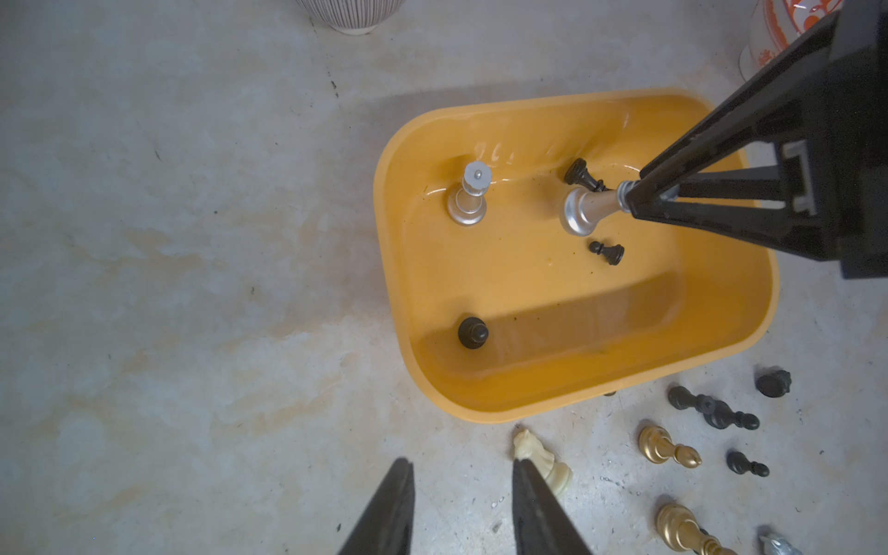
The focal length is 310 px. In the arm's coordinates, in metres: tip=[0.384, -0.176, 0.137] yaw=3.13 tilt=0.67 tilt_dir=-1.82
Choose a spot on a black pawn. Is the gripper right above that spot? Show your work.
Black pawn: pixel (738, 463)
Spot straight below the gripper: (420, 401)
Offset right in the image ~ 0.247 m
Offset up in the image ~ -0.049 m
Image right, in the arm's axes = (cos(yaw), sin(yaw)) = (cos(3.13), sin(3.13)) = (-1.000, 0.012)
Image up, in the arm's axes = (-sin(yaw), cos(yaw)) = (-0.012, -1.000)
Move = offset right * image right + offset up * image up = 0.247 * (-1.000, 0.012) + (-0.049) * (-0.012, -1.000) = (-0.246, 0.052) m
Goal = tip + move = (0.384, -0.176) + (-0.246, 0.052) = (0.138, -0.124) m
Distance to move = sqrt((-0.246)**2 + 0.052**2) = 0.251 m
Lined up (within 0.02 m)? 0.251 >= 0.02, so no
